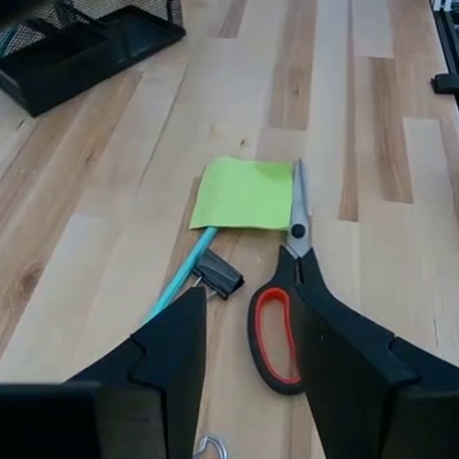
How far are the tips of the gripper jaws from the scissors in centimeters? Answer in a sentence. The distance separating the scissors from the fingertips is 18.6 cm.
